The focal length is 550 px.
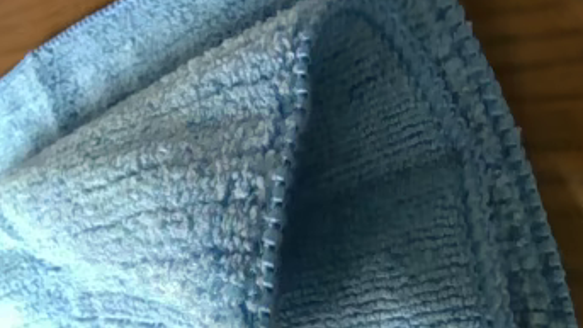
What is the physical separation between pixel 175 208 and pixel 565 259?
0.07m

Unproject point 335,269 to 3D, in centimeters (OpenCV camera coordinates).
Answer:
(0.9, 2.2, 11.8)

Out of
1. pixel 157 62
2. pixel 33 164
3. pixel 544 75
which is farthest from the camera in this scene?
pixel 33 164

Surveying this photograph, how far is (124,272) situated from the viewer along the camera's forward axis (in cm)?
13.2

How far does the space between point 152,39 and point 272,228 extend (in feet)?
0.27

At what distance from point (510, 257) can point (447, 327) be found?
0.69 inches

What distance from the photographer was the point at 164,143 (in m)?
0.12

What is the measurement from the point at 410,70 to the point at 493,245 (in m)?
0.04

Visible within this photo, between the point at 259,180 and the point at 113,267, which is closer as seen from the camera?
the point at 259,180

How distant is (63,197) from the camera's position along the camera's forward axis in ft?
0.50

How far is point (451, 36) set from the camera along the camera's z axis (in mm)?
102

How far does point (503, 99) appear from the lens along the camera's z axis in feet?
0.33

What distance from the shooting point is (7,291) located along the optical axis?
7.81 inches

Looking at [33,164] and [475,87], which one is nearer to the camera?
[475,87]

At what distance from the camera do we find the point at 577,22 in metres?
0.09

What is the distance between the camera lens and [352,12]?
107mm

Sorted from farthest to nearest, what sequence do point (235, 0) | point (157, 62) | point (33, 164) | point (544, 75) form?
point (33, 164) → point (157, 62) → point (235, 0) → point (544, 75)

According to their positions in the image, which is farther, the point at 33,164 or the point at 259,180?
the point at 33,164

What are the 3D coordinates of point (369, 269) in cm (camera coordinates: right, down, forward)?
(1.6, 2.2, 11.4)

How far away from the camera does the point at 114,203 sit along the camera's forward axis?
13.1 centimetres

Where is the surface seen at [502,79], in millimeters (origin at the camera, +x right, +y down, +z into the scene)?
(38, -15, 102)

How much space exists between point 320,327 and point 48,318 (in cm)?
11.6
